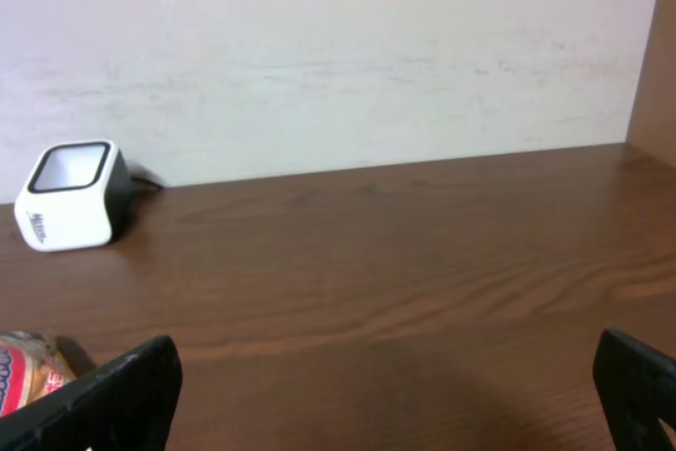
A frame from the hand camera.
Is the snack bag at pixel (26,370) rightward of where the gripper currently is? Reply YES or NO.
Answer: NO
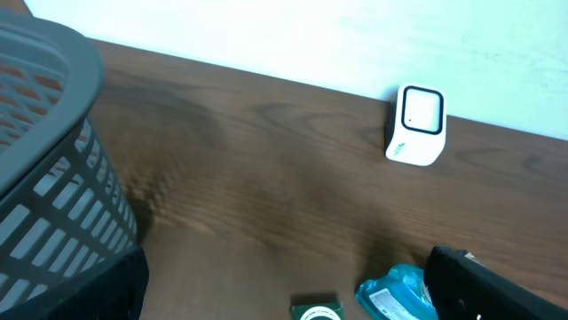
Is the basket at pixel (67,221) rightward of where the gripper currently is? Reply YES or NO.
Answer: NO
